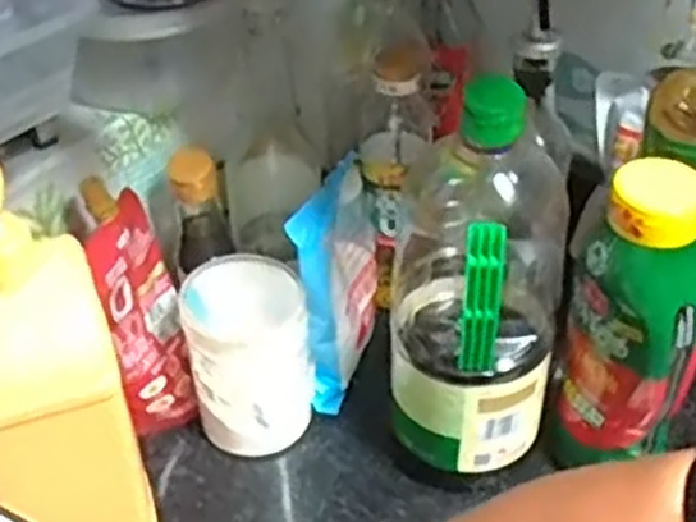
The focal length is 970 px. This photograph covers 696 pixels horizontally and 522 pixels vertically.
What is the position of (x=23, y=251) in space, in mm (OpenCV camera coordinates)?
(-174, -5, 523)

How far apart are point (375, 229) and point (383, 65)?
134mm

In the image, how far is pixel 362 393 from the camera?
2.471 feet

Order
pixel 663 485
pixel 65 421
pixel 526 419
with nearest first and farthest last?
pixel 663 485 < pixel 65 421 < pixel 526 419

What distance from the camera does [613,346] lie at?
0.587 metres

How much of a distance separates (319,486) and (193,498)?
87 millimetres

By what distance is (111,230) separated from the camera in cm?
62.9

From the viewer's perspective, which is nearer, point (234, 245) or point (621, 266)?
point (621, 266)

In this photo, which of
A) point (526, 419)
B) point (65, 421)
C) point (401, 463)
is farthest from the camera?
point (401, 463)

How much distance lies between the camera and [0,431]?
0.518m

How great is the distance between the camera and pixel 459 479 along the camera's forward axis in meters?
0.668

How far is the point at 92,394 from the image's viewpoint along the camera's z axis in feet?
1.745

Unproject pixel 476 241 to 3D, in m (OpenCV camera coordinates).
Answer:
(0.071, -0.011, 0.535)

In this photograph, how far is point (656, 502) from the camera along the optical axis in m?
0.343

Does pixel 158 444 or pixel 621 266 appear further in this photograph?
pixel 158 444

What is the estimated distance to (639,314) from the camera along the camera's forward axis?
55.8cm

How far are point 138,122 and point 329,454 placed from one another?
0.273m

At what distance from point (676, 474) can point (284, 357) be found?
15.46 inches

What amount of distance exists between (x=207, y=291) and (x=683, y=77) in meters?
0.351

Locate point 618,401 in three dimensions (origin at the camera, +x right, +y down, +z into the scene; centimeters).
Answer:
(17.2, 8.9, 60.9)

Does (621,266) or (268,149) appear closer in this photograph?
(621,266)

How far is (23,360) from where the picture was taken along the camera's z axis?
518 millimetres

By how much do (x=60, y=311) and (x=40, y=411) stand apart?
2.15 inches
